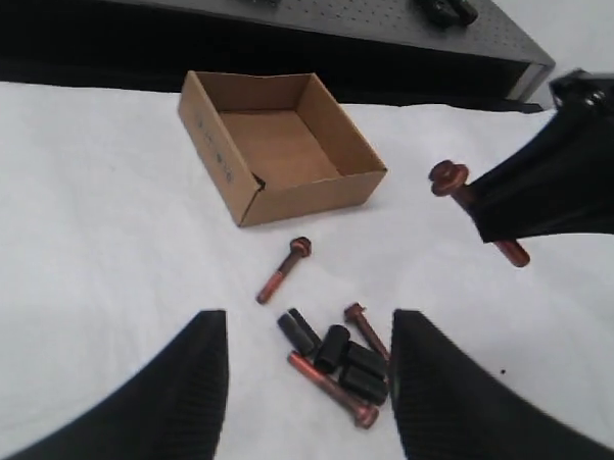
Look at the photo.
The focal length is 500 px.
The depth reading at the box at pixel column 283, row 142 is 52.3 cm.
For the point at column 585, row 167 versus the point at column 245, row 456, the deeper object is the point at column 245, row 456.
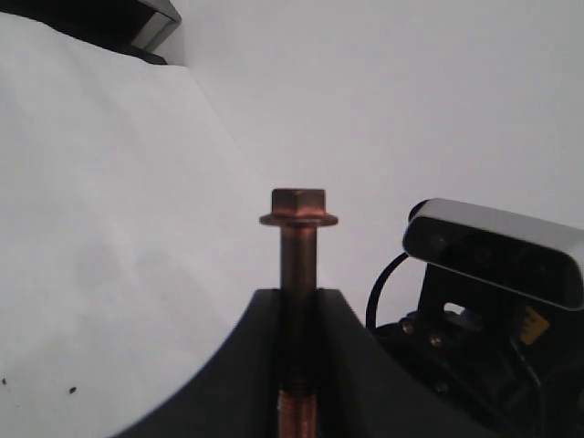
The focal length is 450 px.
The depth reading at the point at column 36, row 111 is 41.1 cm.
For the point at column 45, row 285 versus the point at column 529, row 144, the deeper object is the point at column 529, row 144.
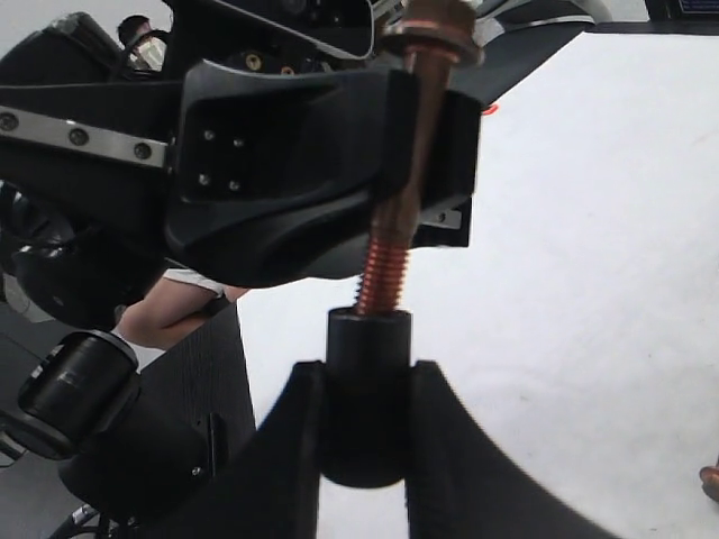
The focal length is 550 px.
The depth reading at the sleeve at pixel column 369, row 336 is 10.5 cm.
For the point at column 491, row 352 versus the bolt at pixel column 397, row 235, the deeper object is the point at column 491, row 352.
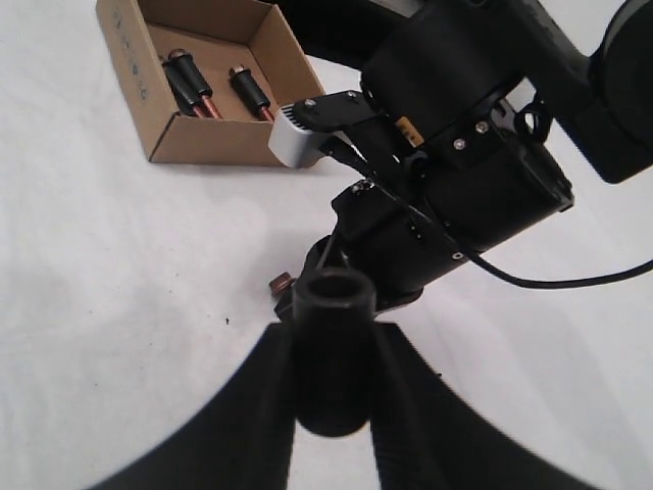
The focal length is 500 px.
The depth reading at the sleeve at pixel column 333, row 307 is 9.9 cm.
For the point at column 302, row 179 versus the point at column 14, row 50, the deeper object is the point at column 302, row 179.
